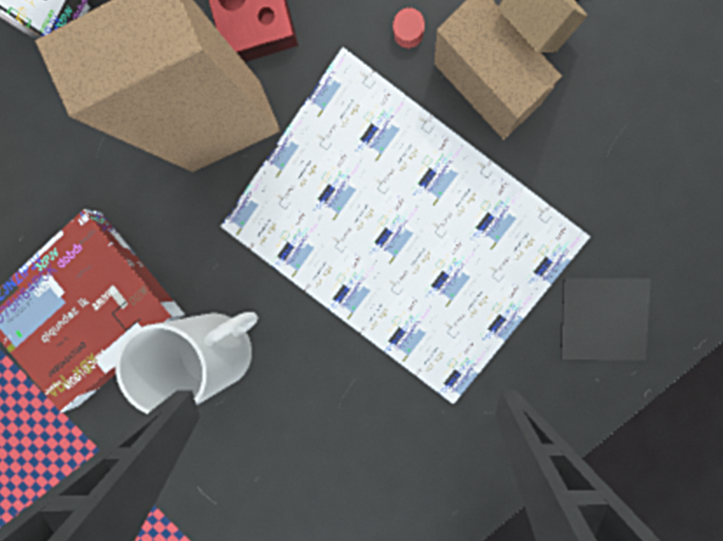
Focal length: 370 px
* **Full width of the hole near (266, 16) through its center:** 1.6 cm
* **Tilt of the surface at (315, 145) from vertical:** 90 degrees
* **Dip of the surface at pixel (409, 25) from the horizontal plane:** 0 degrees
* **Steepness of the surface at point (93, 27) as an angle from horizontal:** 0 degrees
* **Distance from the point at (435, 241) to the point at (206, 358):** 23.1 cm
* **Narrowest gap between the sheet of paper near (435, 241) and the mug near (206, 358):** 5.0 cm
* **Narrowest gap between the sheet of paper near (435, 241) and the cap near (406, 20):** 3.3 cm
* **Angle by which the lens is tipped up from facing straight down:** 9 degrees
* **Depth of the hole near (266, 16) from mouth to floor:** 0.8 cm
